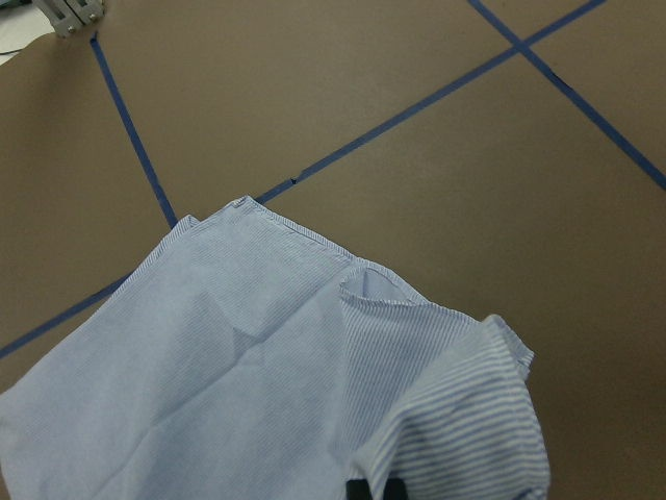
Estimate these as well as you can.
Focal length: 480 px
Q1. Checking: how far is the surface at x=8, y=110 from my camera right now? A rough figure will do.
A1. 0.61 meters

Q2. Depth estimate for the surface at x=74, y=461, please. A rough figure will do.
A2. 0.41 meters

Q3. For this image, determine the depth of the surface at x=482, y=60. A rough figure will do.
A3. 0.49 meters

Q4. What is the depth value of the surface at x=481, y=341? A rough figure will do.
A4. 0.19 meters

